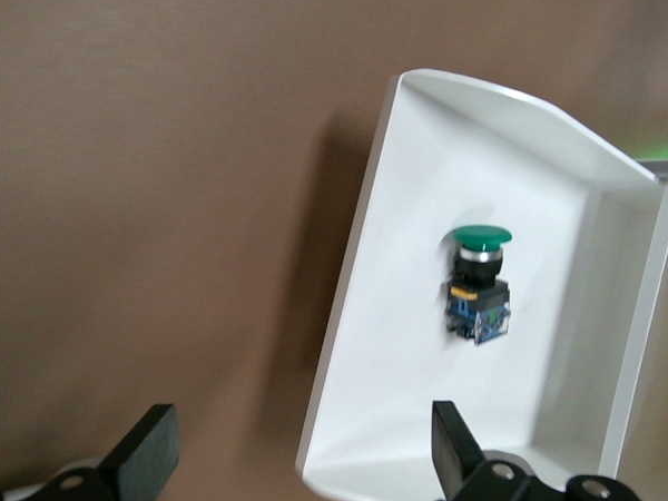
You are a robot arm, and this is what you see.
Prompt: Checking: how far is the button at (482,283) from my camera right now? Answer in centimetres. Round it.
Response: Approx. 30 cm

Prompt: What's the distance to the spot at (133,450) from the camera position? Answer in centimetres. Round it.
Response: Approx. 12 cm

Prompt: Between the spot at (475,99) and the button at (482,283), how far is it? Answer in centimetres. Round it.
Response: Approx. 12 cm

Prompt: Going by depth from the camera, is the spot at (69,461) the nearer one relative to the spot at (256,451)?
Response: Yes

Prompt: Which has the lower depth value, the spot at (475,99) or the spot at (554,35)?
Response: The spot at (475,99)

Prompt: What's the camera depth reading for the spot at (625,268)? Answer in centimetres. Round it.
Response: Approx. 38 cm

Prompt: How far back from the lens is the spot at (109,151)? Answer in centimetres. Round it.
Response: Approx. 25 cm

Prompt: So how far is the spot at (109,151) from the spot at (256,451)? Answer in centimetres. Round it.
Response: Approx. 24 cm

